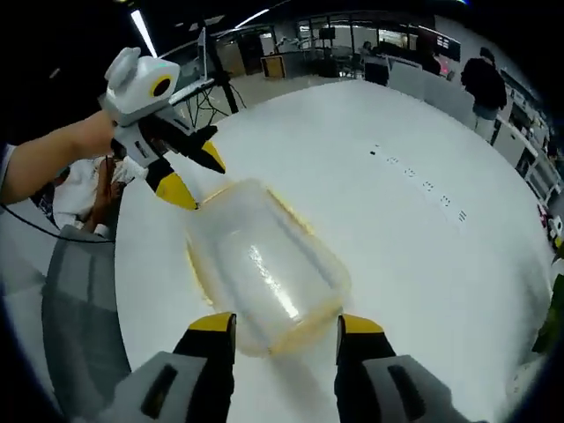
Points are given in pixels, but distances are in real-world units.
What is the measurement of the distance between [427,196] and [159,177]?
384 millimetres

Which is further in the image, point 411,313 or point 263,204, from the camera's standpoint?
point 263,204

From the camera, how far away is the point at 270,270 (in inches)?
8.94

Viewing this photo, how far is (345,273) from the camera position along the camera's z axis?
20.7cm

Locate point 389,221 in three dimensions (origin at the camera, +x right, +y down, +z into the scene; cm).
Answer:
(15.2, -0.5, 23.3)

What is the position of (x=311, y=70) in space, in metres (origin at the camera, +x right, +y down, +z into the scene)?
(0.738, -3.970, 3.488)

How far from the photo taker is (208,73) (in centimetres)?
47.8

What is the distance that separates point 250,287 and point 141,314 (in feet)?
0.671

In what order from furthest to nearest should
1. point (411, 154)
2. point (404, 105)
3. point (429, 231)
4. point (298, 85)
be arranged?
point (298, 85), point (404, 105), point (411, 154), point (429, 231)

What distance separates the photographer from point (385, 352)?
0.198ft

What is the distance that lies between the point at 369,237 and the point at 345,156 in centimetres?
17.9

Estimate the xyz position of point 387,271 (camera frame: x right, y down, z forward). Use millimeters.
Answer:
(128, 57, 196)

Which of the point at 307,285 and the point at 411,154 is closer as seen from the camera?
the point at 307,285

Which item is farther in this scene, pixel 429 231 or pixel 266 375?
pixel 429 231

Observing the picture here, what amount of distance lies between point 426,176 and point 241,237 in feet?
1.155

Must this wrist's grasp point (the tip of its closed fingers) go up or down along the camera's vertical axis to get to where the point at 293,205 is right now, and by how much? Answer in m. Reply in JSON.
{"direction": "up", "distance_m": 0.084}

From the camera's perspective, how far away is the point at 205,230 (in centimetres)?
28.3

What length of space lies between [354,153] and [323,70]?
15.077 feet

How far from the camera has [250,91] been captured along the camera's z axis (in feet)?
10.424

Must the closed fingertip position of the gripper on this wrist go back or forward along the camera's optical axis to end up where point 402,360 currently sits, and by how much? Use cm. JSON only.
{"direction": "back", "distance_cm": 8.0}

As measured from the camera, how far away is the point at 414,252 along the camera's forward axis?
200 mm

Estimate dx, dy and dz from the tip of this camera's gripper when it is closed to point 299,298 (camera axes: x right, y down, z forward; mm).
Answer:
(8, 29, 73)

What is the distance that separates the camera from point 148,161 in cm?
14.6

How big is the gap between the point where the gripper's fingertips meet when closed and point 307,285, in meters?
0.084

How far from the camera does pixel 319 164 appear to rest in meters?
0.324

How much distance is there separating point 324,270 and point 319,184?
14.6 centimetres

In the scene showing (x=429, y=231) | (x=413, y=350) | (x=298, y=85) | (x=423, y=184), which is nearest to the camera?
(x=413, y=350)
